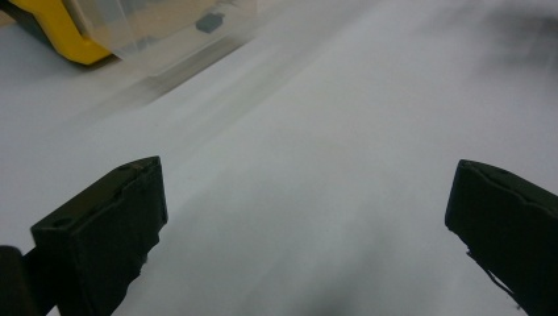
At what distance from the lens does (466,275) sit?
14.1cm

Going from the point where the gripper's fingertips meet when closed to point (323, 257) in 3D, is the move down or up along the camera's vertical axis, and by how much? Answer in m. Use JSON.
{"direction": "down", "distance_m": 0.043}

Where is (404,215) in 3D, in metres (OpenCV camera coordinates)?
(0.071, 0.032, 0.161)

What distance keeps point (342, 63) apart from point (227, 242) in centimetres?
18.3

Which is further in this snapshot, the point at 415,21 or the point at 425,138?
the point at 415,21

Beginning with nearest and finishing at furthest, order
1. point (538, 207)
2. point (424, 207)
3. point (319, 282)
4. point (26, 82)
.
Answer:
point (538, 207) → point (319, 282) → point (424, 207) → point (26, 82)

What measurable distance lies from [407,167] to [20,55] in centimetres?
32.8

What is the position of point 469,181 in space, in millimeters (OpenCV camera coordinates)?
(53, 6, 79)

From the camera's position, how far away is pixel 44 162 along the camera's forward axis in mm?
177

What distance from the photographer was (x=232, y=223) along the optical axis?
156mm

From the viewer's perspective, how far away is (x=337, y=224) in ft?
0.51

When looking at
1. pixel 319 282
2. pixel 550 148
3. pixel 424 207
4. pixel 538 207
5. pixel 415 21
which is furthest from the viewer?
pixel 415 21

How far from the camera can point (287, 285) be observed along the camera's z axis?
0.14m

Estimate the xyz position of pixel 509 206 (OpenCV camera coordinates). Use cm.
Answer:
(5.6, 1.2, 6.8)

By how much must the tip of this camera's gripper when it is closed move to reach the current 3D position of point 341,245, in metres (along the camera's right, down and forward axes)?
(0.023, 0.038, 0.036)

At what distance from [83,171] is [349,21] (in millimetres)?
276

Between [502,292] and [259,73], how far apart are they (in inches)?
8.31

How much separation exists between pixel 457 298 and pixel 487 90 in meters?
0.18

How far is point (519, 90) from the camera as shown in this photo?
0.23m

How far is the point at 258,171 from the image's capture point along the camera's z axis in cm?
17.7

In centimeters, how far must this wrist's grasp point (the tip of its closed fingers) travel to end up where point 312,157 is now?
7.3

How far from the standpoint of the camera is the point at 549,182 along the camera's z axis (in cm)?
17.8

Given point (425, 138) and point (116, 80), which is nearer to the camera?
point (425, 138)

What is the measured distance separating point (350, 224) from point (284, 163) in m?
0.05

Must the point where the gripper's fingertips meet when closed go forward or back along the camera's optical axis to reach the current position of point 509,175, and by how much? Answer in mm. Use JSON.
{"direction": "back", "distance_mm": 40}

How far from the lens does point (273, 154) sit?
18.6 cm

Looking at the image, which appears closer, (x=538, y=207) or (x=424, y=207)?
(x=538, y=207)
